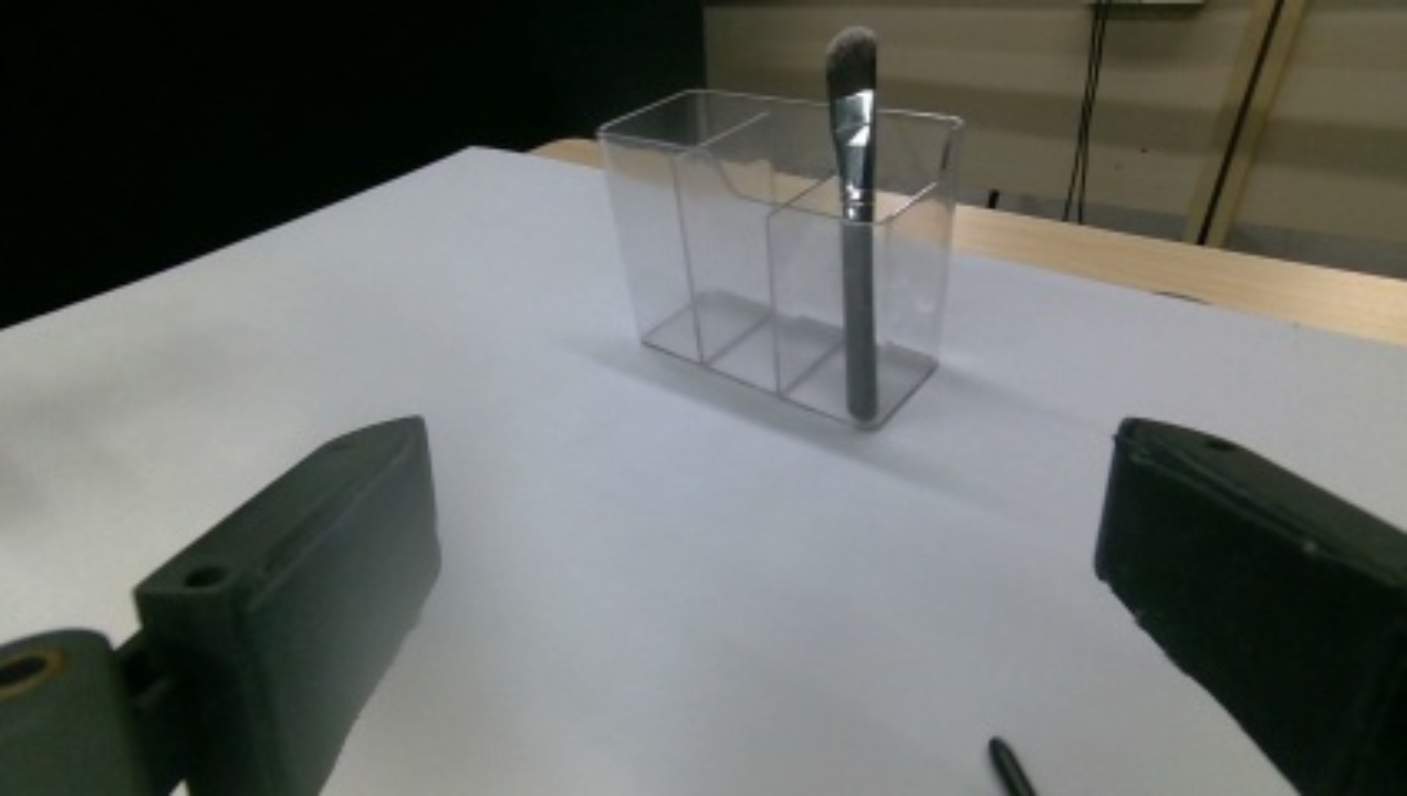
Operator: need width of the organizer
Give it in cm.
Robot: 13.2 cm.
